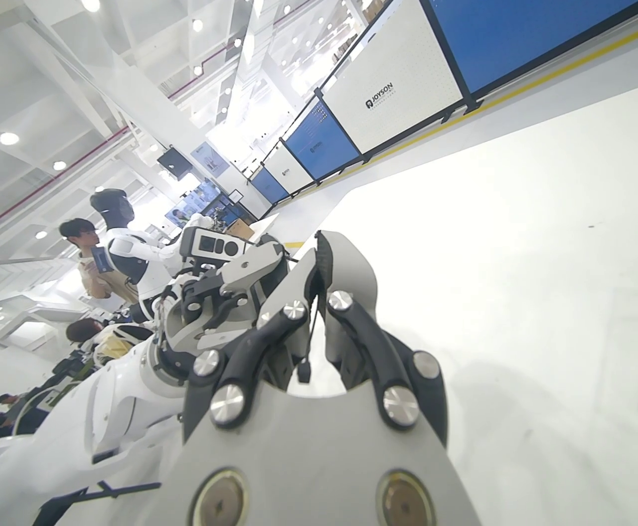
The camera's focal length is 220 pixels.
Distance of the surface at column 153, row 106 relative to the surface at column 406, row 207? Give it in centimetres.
438.4 cm or so.
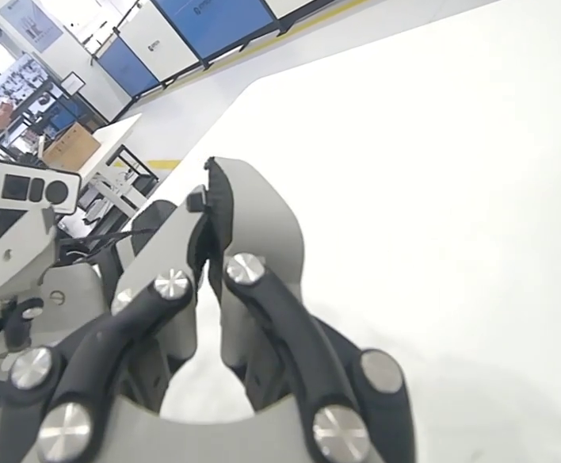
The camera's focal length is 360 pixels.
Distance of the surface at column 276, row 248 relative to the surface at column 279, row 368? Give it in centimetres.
3.1 cm or so.
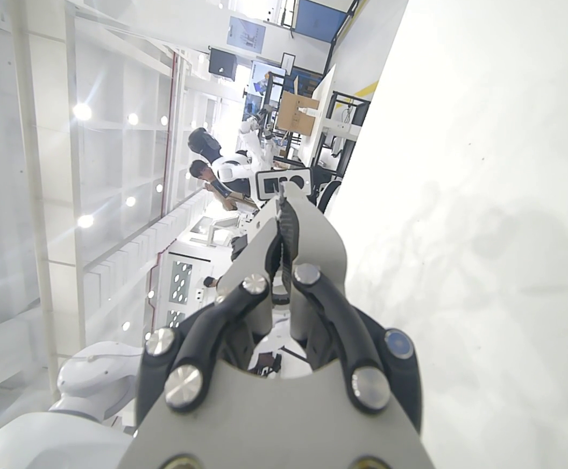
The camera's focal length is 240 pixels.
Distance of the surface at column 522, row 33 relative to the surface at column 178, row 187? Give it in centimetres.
635.9 cm or so.
